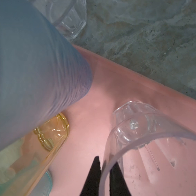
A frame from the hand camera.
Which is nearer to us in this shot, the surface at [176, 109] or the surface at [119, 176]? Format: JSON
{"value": "surface at [119, 176]"}
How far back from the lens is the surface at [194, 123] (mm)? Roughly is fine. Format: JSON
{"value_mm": 152}
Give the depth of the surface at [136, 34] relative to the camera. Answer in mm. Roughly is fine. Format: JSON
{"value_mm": 153}
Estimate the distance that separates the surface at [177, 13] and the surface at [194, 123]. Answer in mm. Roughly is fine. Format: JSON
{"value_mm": 136}
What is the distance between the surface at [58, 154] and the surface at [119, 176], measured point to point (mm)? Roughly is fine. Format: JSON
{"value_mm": 147}
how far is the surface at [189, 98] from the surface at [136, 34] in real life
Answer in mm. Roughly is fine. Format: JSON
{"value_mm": 106}
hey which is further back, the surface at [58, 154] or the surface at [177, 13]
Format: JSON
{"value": "surface at [58, 154]"}
